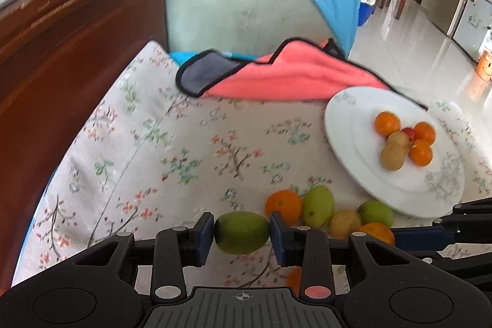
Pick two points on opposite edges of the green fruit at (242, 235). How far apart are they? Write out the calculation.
Physical size ≈ 2.6 cm
Edge pixels: (242, 211), (242, 254)
Size in the image = 254 - 211 = 43 px
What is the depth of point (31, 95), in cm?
14.7
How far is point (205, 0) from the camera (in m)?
0.347
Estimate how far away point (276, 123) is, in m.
0.287
